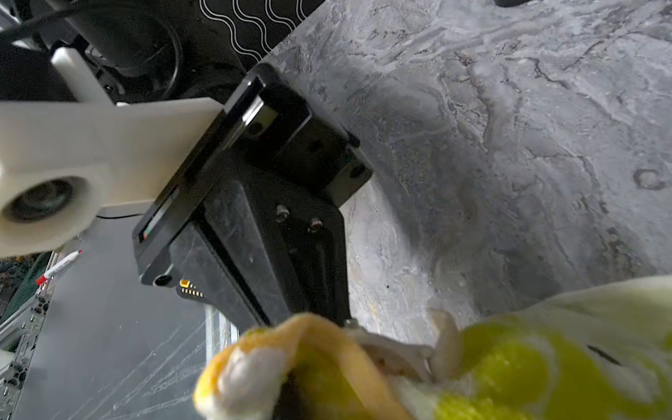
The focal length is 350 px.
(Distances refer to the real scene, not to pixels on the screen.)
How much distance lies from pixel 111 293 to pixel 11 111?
0.51 meters

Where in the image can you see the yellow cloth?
(541,399)

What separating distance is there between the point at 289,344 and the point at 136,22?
0.480 ft

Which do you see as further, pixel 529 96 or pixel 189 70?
pixel 529 96

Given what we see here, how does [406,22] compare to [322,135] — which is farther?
[406,22]

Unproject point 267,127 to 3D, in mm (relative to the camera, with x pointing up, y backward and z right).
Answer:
(30, -133, -27)

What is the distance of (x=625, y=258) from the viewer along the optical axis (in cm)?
21.9

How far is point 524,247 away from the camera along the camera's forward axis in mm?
245

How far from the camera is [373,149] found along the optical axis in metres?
0.35

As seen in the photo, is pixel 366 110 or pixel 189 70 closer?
pixel 189 70

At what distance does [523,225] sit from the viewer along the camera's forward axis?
0.25 metres

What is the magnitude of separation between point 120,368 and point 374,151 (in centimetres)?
36.9

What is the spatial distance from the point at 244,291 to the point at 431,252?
0.18 meters

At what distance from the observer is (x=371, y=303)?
0.902 feet

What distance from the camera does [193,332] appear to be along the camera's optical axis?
1.139 feet

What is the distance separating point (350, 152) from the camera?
0.15m

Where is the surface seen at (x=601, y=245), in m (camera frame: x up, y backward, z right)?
(-0.017, -0.227, 0.141)

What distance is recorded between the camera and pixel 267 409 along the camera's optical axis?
0.07m
